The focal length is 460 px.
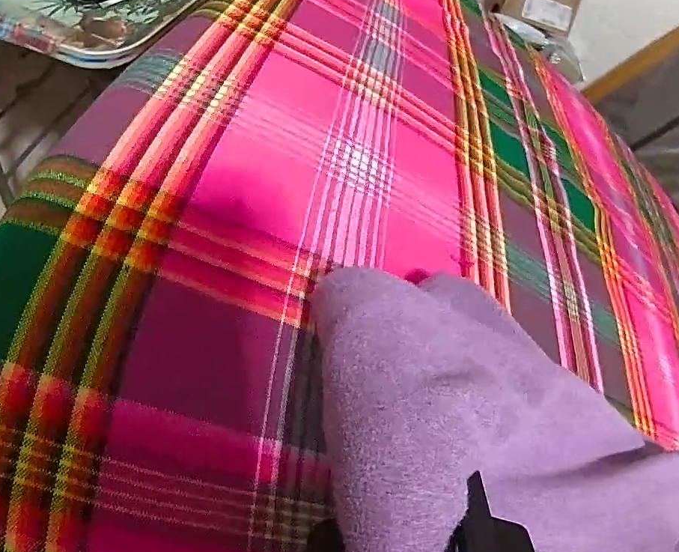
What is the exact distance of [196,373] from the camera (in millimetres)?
115

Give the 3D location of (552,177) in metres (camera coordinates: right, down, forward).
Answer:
(0.148, -0.076, 0.304)

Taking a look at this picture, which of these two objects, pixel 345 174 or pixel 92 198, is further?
pixel 345 174

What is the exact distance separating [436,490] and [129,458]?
0.071 m

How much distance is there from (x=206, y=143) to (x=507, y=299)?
0.144m

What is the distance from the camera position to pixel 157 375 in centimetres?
10.9

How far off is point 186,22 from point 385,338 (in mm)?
171

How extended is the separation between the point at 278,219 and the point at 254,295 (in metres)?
0.031

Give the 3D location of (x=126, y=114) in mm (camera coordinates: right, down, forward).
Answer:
(-75, -58, 142)

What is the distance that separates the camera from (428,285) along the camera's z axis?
164 millimetres

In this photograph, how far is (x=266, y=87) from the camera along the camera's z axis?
18.5 cm

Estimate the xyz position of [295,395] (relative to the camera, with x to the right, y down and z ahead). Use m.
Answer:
(-0.013, 0.033, 0.126)

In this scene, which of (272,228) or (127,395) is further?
(272,228)

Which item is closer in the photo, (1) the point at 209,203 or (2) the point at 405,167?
(1) the point at 209,203

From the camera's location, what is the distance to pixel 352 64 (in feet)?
0.754

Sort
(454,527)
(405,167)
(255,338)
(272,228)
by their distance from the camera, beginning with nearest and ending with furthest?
(454,527) < (255,338) < (272,228) < (405,167)

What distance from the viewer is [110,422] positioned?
0.319ft

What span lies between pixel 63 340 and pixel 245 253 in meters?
0.061

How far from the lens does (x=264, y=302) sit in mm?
136

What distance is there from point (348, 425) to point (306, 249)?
0.070 m

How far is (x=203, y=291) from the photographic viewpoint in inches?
5.01

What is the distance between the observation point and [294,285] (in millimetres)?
144

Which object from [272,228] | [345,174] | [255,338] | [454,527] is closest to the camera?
[454,527]
